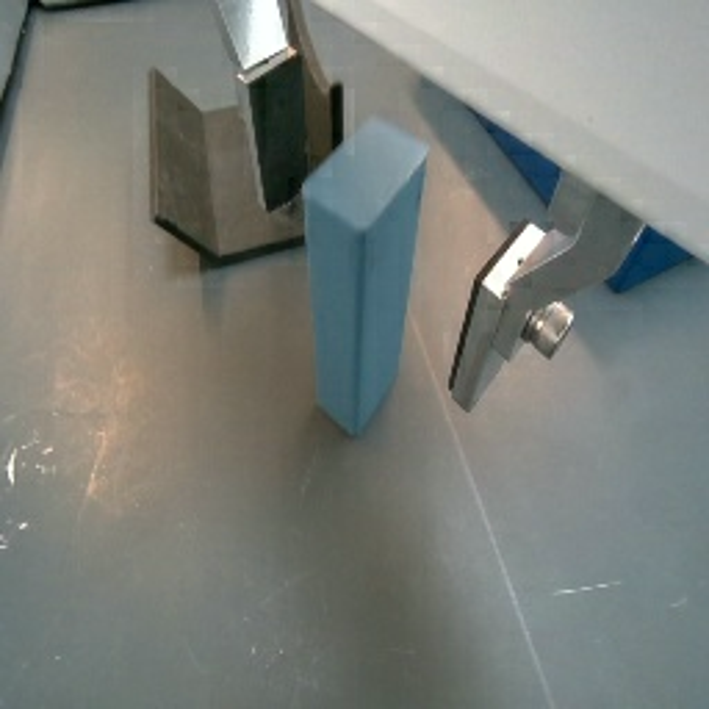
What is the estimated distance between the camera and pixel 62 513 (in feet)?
0.634

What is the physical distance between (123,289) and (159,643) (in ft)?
0.501

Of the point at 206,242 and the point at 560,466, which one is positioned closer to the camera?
the point at 560,466

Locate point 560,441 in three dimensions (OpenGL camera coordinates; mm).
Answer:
(105, -32, -210)

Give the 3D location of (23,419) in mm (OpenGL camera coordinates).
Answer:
(-162, -24, -215)

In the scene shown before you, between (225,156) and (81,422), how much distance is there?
0.161 m

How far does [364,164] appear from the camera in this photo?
0.144 m

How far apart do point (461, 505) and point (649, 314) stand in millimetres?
149

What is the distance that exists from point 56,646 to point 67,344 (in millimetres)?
118

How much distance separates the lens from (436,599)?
178mm

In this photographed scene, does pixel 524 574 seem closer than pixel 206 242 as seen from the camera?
Yes

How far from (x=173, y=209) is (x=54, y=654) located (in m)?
0.166

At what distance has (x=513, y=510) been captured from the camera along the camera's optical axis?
7.65 inches

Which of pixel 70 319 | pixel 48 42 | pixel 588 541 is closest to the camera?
pixel 588 541

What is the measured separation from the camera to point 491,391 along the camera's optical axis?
0.222 metres

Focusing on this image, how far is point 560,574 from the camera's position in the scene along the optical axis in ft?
0.597

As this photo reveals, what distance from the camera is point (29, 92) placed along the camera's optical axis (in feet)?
1.138

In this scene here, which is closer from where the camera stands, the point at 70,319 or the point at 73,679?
the point at 73,679

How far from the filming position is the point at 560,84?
2.43 inches

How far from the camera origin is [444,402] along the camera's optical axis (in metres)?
0.220

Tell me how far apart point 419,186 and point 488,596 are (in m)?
0.127

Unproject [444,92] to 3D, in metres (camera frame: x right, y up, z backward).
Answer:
(0.080, 0.160, -0.350)

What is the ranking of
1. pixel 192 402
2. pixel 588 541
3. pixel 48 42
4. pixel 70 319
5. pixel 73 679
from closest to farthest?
1. pixel 73 679
2. pixel 588 541
3. pixel 192 402
4. pixel 70 319
5. pixel 48 42
